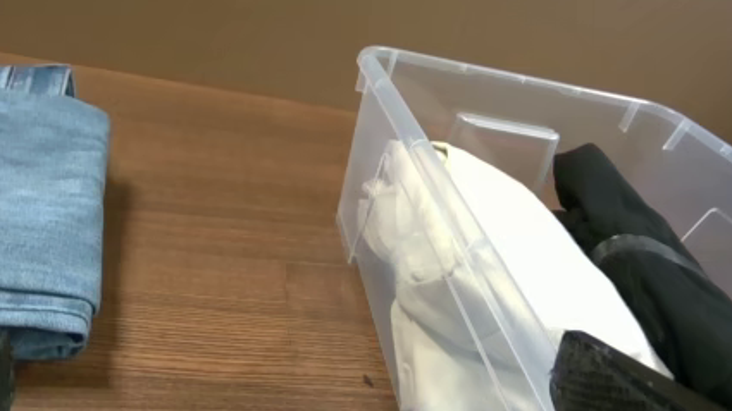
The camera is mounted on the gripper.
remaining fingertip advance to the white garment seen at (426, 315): 137 mm
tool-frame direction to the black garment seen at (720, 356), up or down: Down
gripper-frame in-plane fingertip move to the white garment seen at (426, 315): Right 66 mm, then down 112 mm
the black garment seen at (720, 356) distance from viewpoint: 283 mm
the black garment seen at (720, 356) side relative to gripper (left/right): Right
